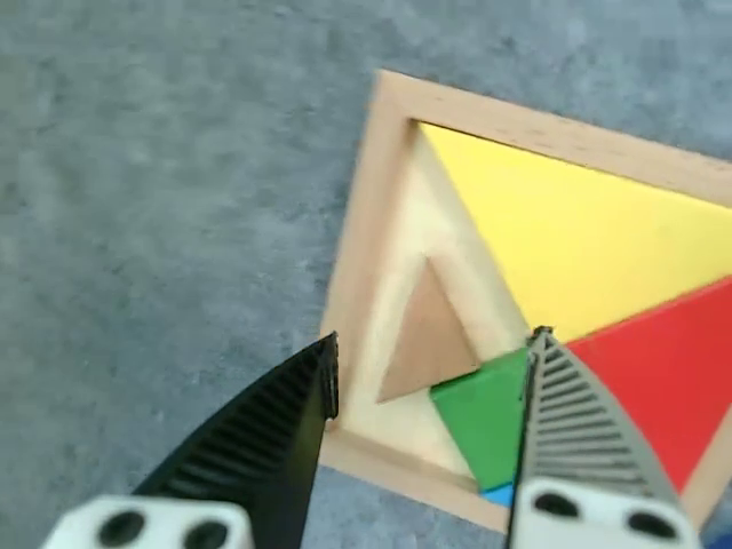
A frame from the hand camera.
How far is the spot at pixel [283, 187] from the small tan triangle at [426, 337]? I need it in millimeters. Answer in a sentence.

From the spot at pixel [283, 187] to the small tan triangle at [426, 337] it is 62 mm.

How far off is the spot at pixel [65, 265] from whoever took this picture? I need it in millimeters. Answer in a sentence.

In camera coordinates, the spot at pixel [65, 265] has a depth of 180 mm.

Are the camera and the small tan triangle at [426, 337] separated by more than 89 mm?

yes

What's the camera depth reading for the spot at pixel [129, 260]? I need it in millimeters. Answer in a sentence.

The spot at pixel [129, 260] lies at roughly 173 mm from the camera.

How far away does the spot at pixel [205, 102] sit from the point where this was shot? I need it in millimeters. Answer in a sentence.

From the lens, the spot at pixel [205, 102] is about 151 mm away.

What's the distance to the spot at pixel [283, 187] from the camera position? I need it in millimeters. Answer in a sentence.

Looking through the camera, the spot at pixel [283, 187] is about 153 mm away.

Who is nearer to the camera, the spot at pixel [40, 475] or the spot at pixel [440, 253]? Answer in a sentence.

Of the spot at pixel [40, 475] and the spot at pixel [440, 253], the camera is closer to the spot at pixel [440, 253].

